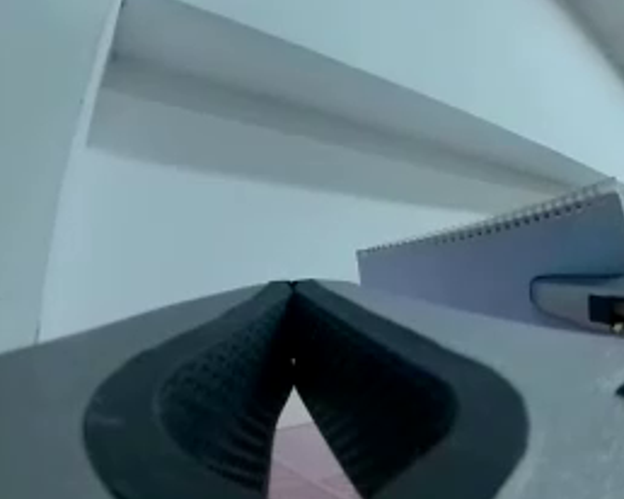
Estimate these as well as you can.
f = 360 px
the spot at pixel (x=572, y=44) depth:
162 cm.
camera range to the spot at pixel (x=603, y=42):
262 cm.
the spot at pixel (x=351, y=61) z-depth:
50 cm.
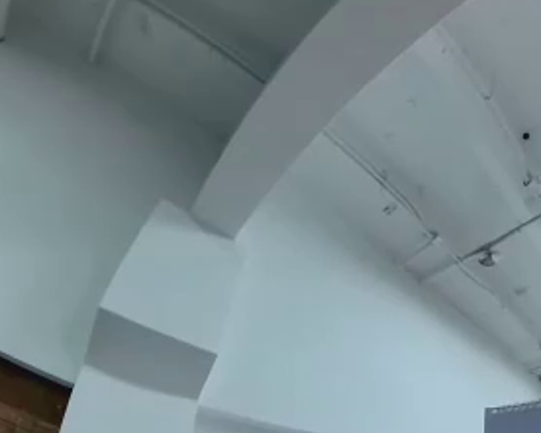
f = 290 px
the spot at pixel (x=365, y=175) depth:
215 cm.
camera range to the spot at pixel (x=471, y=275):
226 cm.
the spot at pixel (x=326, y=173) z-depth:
224 cm.
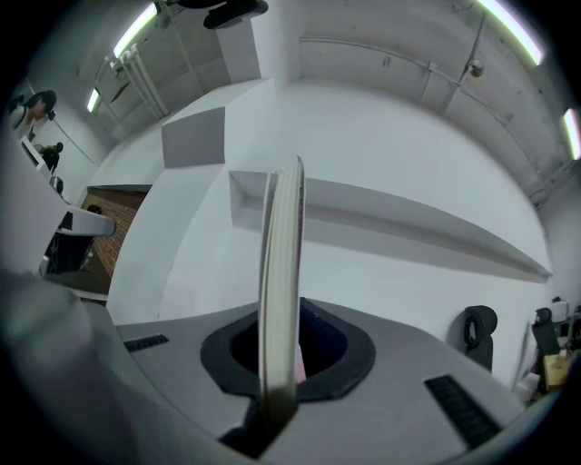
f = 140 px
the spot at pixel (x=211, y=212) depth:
42 cm.
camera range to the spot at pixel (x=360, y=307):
39 cm.
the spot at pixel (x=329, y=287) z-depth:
43 cm.
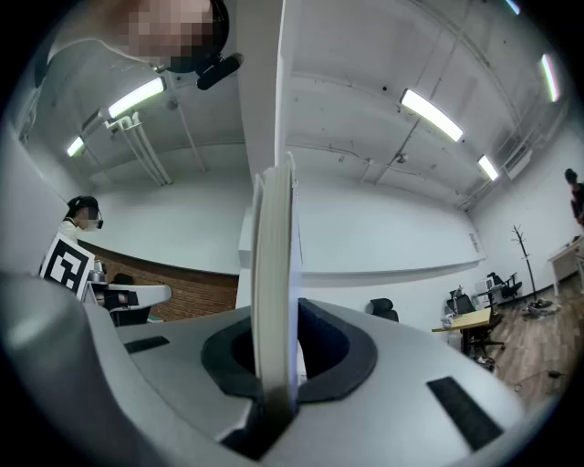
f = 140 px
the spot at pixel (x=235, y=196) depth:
190 cm.
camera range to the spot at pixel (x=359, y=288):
154 cm.
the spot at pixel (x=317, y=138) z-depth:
191 cm.
